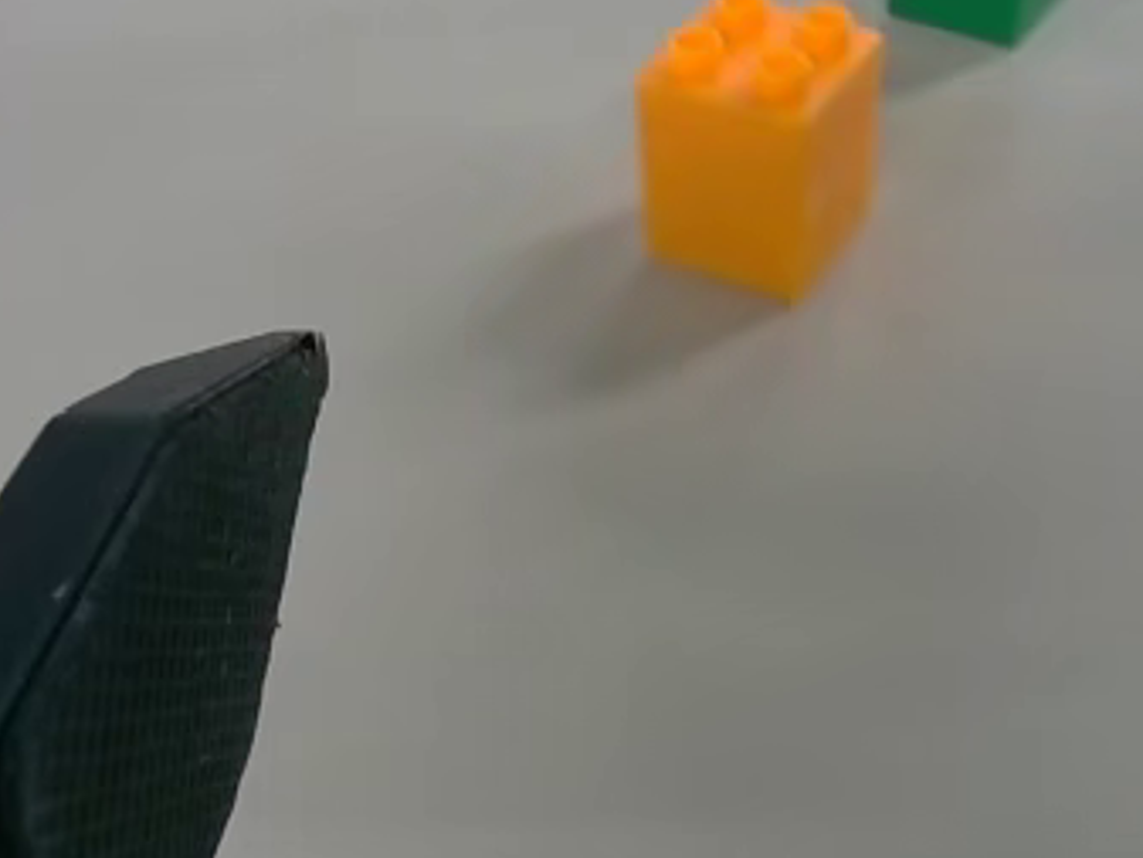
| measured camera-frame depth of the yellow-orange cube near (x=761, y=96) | 212mm |
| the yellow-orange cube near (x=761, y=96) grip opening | 42mm |
